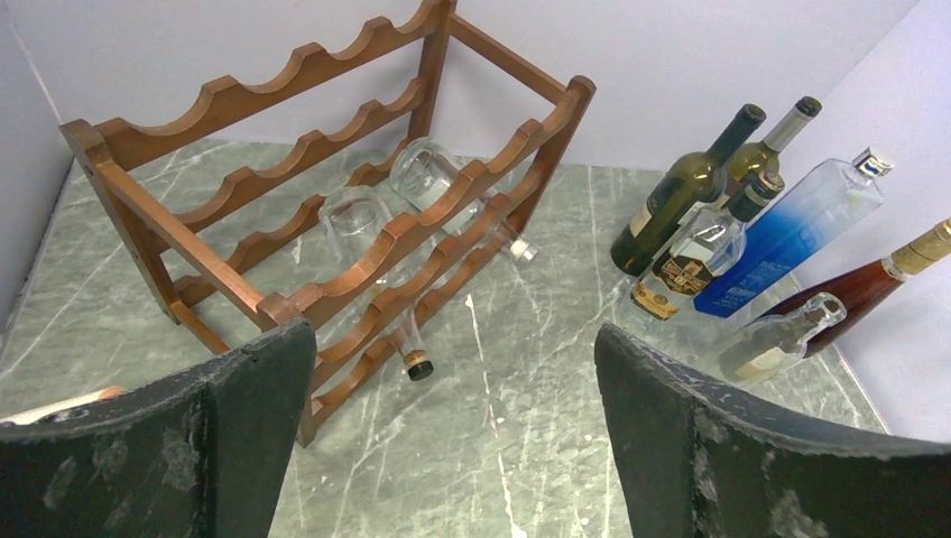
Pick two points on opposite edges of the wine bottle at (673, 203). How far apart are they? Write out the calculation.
Real size: about 29.0 cm
Edge pixels: (614, 263), (764, 113)
Size in pixels = sqrt((764 - 614)^2 + (263 - 113)^2) = 212 px
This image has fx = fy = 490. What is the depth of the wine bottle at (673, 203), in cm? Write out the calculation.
Depth = focal length * real size / size in pixels = 490 * 29.0 / 212 = 67.0 cm
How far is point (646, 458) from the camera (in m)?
0.105
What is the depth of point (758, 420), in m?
0.076
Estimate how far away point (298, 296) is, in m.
0.313
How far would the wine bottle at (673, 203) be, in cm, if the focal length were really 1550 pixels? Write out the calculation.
Depth = focal length * real size / size in pixels = 1550 * 29.0 / 212 = 212.0 cm
